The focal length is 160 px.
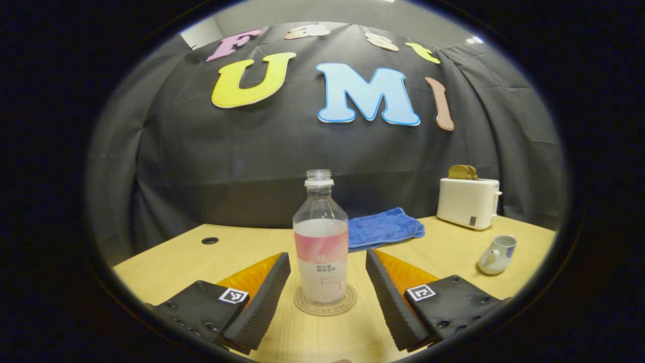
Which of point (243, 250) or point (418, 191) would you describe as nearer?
point (243, 250)

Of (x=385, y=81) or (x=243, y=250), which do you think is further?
(x=385, y=81)

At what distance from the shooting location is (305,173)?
508 millimetres

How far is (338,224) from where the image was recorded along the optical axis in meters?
0.17

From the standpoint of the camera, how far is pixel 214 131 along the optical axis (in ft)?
1.59

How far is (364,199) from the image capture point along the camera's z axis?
20.72 inches

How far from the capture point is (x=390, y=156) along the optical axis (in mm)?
514

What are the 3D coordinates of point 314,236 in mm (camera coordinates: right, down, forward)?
(-9, 61, 156)

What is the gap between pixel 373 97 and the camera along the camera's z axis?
495mm

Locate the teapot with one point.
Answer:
(496,254)

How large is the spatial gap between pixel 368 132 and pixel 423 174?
28.0 cm

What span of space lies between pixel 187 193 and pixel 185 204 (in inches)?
2.40

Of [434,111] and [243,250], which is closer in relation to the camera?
[243,250]

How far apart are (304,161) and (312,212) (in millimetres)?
359

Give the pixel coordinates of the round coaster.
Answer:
(325, 310)

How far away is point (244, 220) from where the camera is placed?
521 mm

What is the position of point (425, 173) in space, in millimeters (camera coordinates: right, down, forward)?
(392, -46, 526)

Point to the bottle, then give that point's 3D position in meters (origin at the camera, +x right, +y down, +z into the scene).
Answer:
(321, 242), at (-0.001, 0.068, 0.156)

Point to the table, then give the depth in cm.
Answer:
(202, 261), 26.0 cm

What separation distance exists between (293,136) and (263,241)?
38.4cm

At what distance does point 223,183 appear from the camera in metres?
0.50
